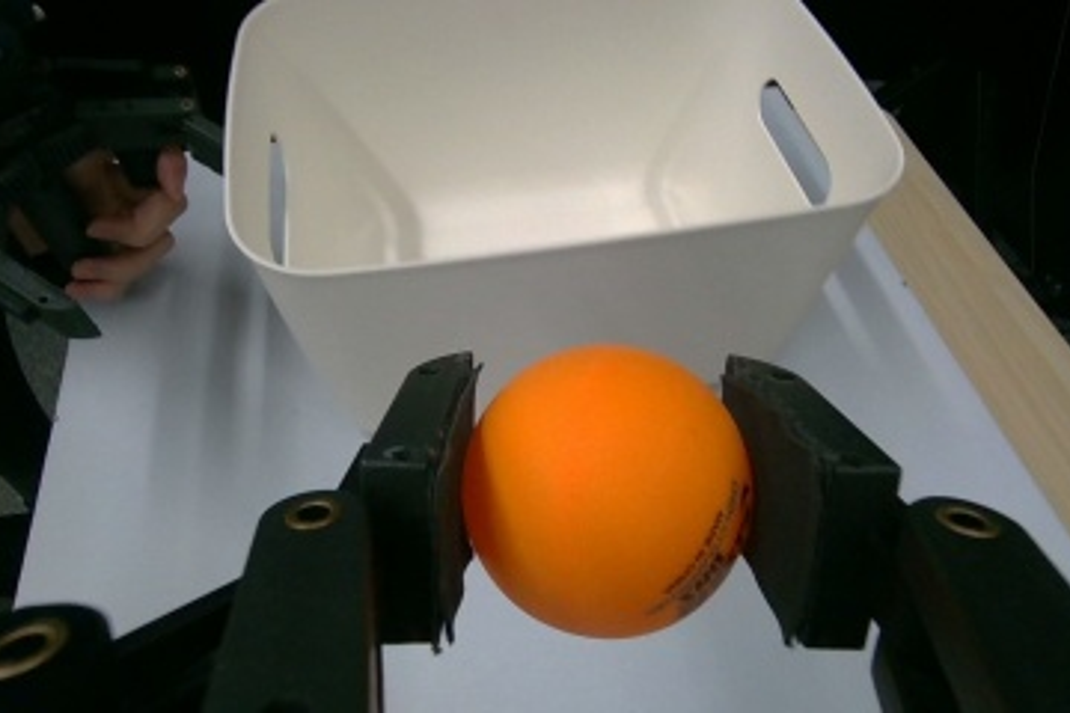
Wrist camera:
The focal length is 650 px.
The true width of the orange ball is 1.5 inches.
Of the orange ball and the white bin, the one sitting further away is the white bin.
